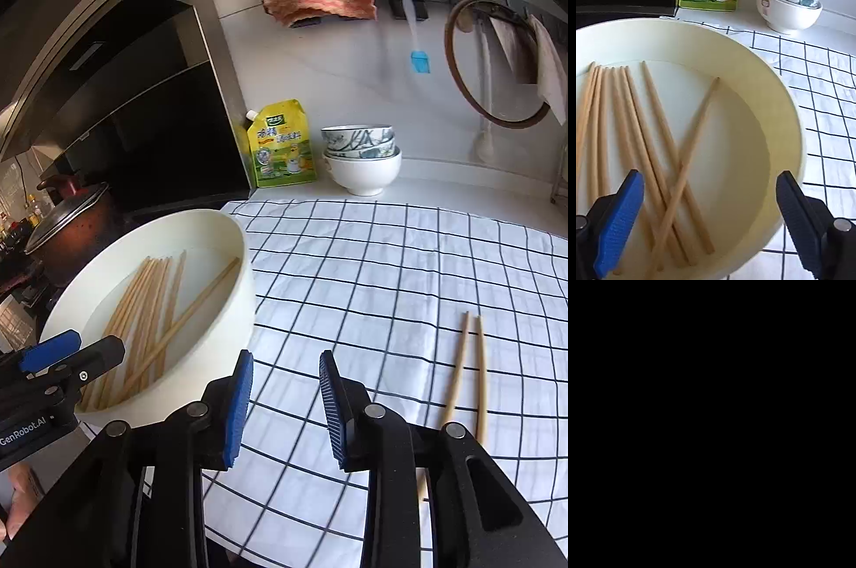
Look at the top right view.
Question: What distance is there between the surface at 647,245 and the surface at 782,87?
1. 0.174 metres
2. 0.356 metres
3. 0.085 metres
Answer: 1. 0.174 metres

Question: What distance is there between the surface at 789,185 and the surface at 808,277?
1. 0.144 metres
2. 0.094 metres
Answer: 1. 0.144 metres

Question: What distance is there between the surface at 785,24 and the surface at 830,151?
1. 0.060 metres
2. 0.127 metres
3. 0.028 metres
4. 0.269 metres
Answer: 4. 0.269 metres

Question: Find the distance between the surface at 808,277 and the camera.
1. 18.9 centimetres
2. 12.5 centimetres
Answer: 1. 18.9 centimetres

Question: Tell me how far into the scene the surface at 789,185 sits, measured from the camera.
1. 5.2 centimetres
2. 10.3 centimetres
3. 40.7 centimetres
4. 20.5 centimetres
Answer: 2. 10.3 centimetres

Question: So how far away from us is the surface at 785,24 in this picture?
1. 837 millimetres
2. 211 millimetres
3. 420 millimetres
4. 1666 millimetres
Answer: 3. 420 millimetres

